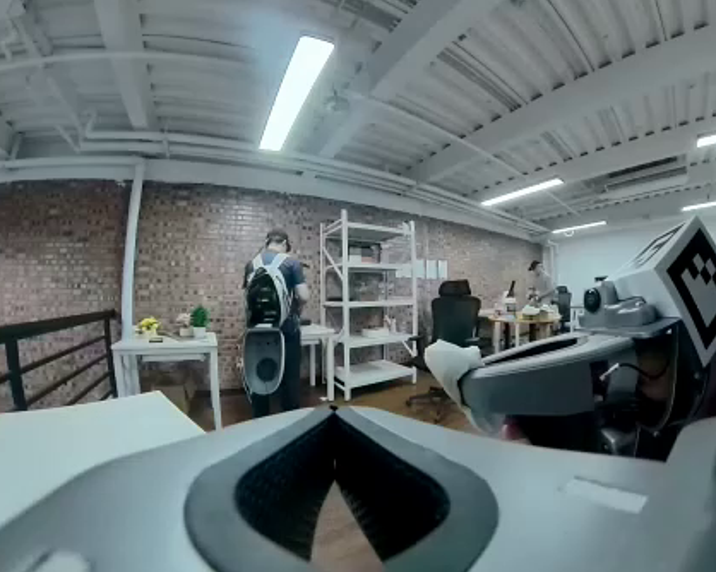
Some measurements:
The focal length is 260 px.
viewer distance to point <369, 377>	2.85 m
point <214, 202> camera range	2.57 m
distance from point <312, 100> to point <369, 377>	3.03 m
